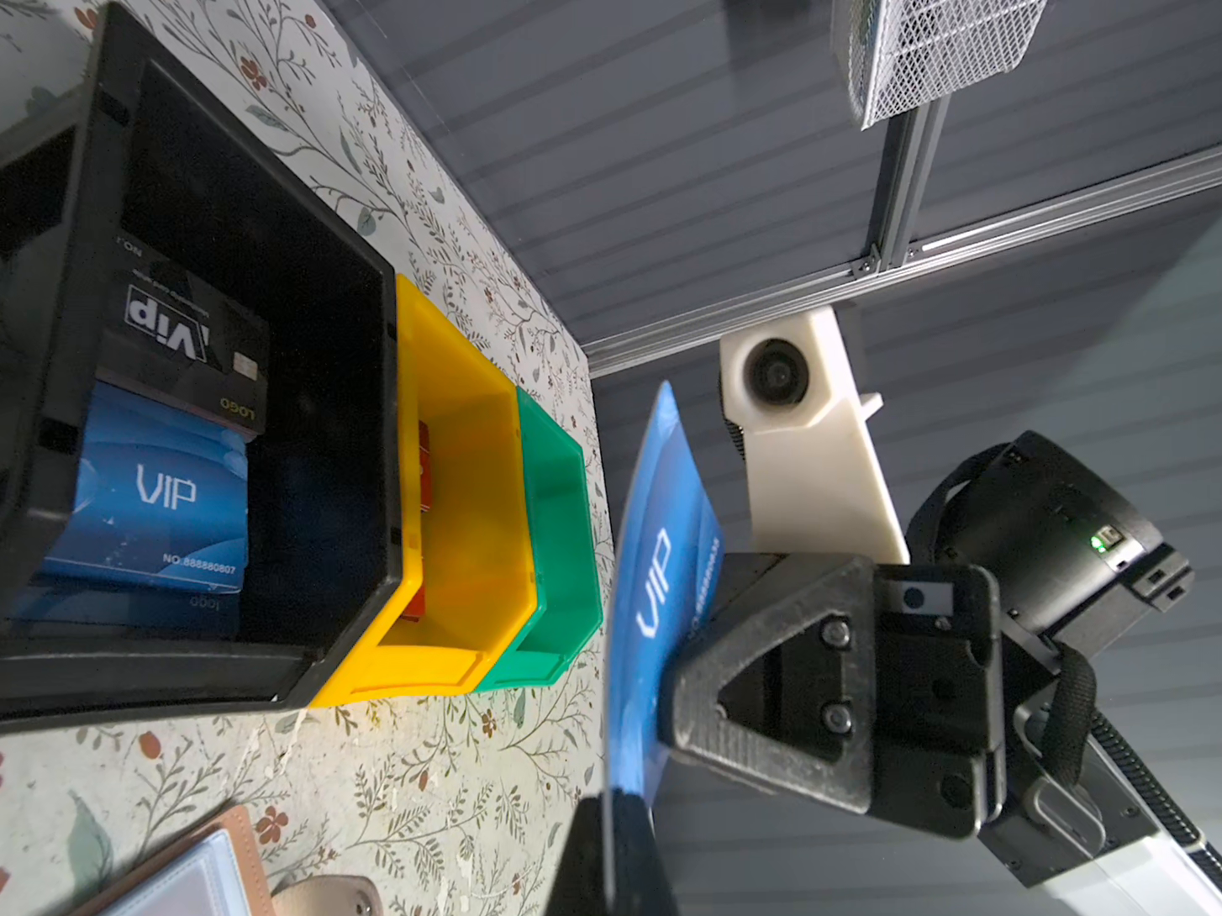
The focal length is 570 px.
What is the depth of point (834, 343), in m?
0.169
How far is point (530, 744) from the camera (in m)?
0.459
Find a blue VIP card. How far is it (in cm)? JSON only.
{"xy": [154, 530], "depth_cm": 19.5}
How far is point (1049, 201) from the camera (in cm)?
72.8
